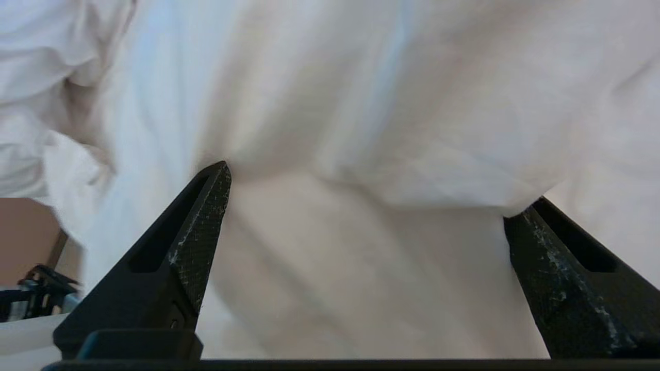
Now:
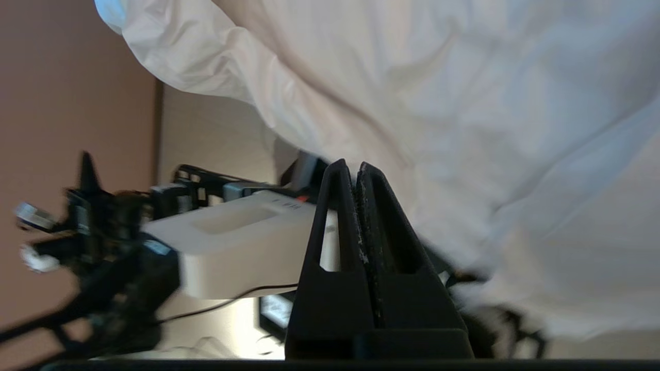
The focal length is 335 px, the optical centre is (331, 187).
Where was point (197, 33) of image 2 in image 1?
[16, 147]
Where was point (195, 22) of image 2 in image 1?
[16, 138]
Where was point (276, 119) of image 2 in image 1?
[85, 233]
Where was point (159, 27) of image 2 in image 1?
out of view
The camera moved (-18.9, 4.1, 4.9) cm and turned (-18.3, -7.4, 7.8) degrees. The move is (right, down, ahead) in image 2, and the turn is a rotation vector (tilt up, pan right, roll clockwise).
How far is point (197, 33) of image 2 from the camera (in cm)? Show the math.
Same point in image 1: (16, 147)
Lens distortion: small
Corrected for the turn = (16, 147) rotated by (18.3, 7.4, -7.8) degrees = (62, 82)
Disparity in x = 62 − 197 = -135 px
Pixels from centre = 62 − 331 = -269 px
Depth = (focal length × move right − pixels from centre × move ahead) / disparity = (335 × (-18.9) − (-269) × 4.9) / (-135) = (-6331.5 − (-1318.1)) / (-135) = -5013.4 / (-135) = 37.1 cm
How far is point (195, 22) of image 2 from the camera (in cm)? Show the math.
Same point in image 1: (16, 138)
Lens distortion: small
Corrected for the turn = (16, 138) rotated by (18.3, 7.4, -7.8) degrees = (59, 73)
Disparity in x = 59 − 195 = -136 px
Pixels from centre = 59 − 331 = -272 px
Depth = (focal length × move right − pixels from centre × move ahead) / disparity = (335 × (-18.9) − (-272) × 4.9) / (-136) = (-6331.5 − (-1332.8)) / (-136) = -4998.7 / (-136) = 36.8 cm
